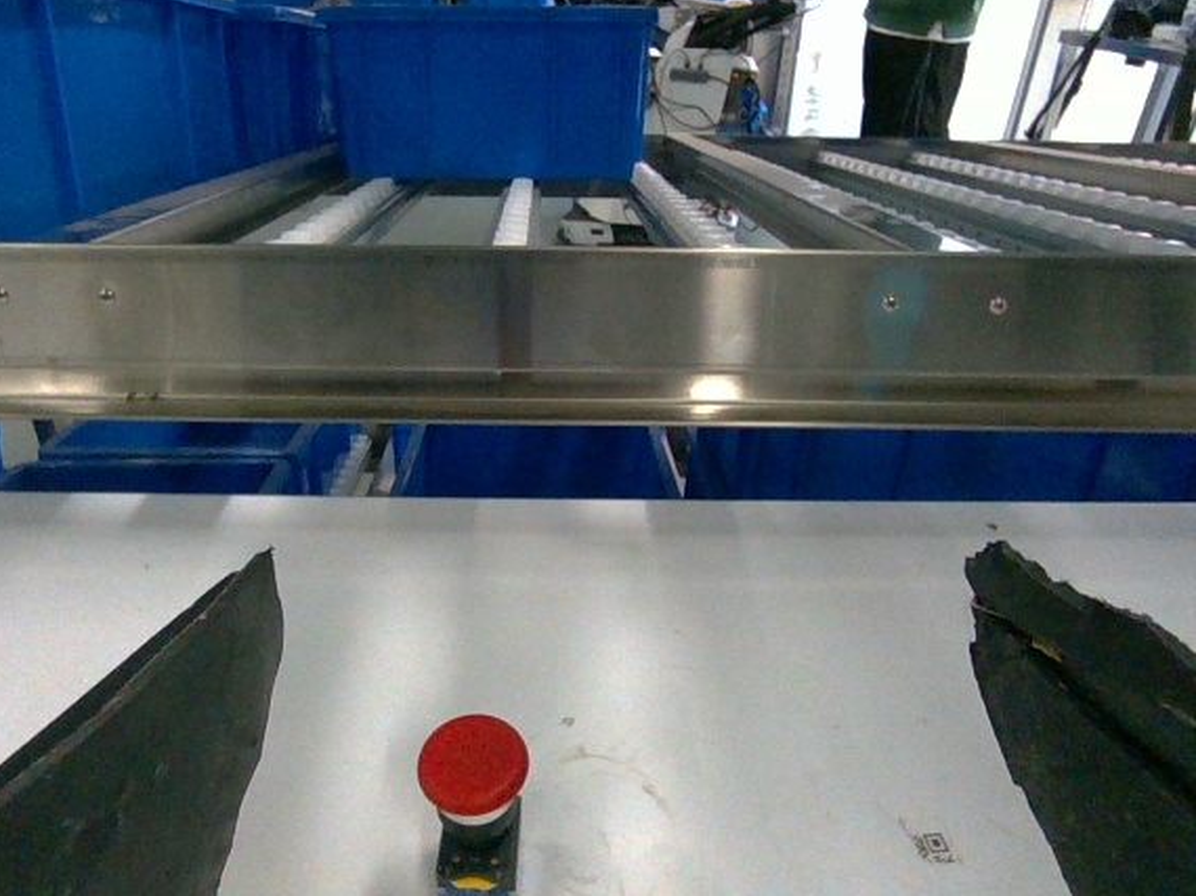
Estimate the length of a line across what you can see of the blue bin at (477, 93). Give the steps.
Real size ~ 31.9 cm
Endpoints: (338, 93), (645, 93)
Size in pixels = 645 - 338 = 307 px
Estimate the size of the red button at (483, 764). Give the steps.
Real size ~ 3.7 cm
Endpoints: (418, 764), (527, 764)
Size in pixels = 527 - 418 = 109 px
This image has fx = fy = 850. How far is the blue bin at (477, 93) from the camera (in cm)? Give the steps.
Distance from the camera = focal length * real size / size in pixels = 850 * 31.9 / 307 = 88.3 cm
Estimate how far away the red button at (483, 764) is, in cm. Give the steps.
Distance from the camera = focal length * real size / size in pixels = 850 * 3.7 / 109 = 28.9 cm
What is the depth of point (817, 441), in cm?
79.0
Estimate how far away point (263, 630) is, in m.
0.097
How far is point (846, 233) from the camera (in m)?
0.565
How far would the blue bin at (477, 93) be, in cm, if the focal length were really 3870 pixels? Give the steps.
Distance from the camera = focal length * real size / size in pixels = 3870 * 31.9 / 307 = 402.1 cm
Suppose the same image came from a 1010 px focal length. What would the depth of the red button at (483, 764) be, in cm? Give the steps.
Distance from the camera = focal length * real size / size in pixels = 1010 * 3.7 / 109 = 34.3 cm
